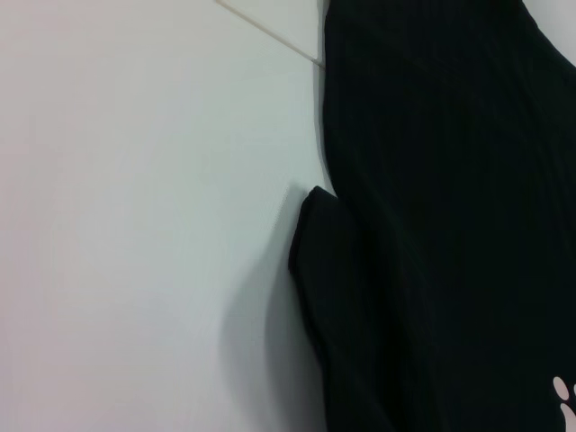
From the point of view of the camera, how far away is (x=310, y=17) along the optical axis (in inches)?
13.54

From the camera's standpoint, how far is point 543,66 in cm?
57.0

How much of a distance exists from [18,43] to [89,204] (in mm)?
68

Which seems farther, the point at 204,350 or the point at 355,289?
the point at 355,289

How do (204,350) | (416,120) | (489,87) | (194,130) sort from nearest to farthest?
(204,350)
(194,130)
(416,120)
(489,87)

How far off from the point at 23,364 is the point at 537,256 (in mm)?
327

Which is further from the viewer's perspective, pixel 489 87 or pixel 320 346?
pixel 489 87

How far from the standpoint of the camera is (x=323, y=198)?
0.263 m

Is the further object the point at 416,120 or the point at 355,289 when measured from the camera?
the point at 416,120

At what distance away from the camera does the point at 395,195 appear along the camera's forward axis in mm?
305

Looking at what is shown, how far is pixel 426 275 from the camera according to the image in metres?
0.283

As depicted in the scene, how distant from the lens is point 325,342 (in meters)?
0.217

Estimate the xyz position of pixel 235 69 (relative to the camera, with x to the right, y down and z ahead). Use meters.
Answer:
(-0.023, -0.075, 0.275)

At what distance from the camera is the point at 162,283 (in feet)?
0.634

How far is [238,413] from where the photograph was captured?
0.614 ft

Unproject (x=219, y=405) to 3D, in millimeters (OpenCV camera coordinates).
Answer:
(-21, 62, 184)

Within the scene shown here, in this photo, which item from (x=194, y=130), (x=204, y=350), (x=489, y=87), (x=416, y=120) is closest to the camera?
(x=204, y=350)

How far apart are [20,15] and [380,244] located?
0.179 meters

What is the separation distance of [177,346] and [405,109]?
0.235m

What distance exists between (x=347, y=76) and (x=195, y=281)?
0.186m

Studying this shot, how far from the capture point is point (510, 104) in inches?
18.49

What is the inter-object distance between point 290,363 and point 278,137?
113mm

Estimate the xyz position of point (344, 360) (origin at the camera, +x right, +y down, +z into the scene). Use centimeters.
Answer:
(2.5, 5.6, 21.8)
